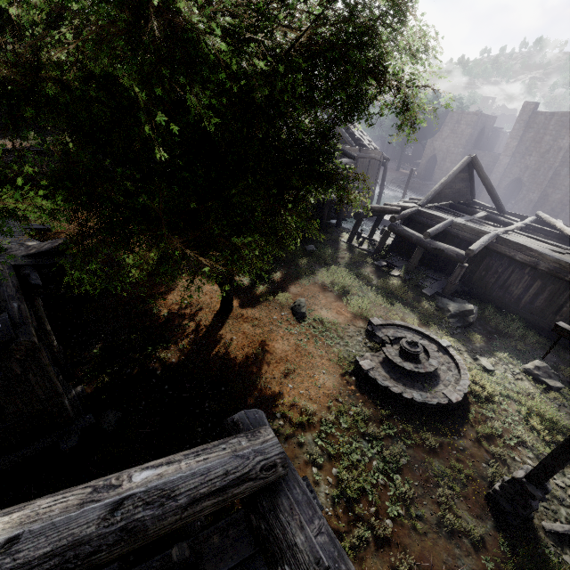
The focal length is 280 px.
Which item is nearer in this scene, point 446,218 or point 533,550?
point 533,550

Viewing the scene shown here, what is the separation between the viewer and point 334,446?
24.8 feet

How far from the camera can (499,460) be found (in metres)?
8.05

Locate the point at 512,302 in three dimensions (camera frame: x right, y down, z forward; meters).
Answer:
(11.73, 0.90, 14.69)

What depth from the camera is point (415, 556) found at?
595 cm

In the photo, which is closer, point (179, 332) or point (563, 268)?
point (179, 332)

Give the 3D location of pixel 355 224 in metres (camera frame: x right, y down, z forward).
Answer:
(4.66, -3.96, 18.75)

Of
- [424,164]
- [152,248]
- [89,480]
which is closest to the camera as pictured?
[152,248]

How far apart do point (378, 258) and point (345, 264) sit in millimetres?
2373

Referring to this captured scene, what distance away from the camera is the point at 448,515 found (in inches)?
257

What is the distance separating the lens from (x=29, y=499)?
5703 millimetres

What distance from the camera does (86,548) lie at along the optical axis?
58.1 inches

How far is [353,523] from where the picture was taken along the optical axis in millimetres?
6254

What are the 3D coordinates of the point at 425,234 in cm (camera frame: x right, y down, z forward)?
(753, -270, 1530)

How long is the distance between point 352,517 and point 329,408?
2687 mm

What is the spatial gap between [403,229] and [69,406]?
16.3 metres

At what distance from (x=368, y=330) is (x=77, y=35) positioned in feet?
47.2

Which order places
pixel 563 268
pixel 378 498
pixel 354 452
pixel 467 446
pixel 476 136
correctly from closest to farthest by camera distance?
pixel 378 498 → pixel 354 452 → pixel 467 446 → pixel 563 268 → pixel 476 136

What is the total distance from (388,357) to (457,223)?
412 inches

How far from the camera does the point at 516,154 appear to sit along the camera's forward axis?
119ft

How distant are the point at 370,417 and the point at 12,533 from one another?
862cm

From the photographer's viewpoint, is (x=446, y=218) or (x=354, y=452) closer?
(x=354, y=452)

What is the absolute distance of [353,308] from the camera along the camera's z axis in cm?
1273
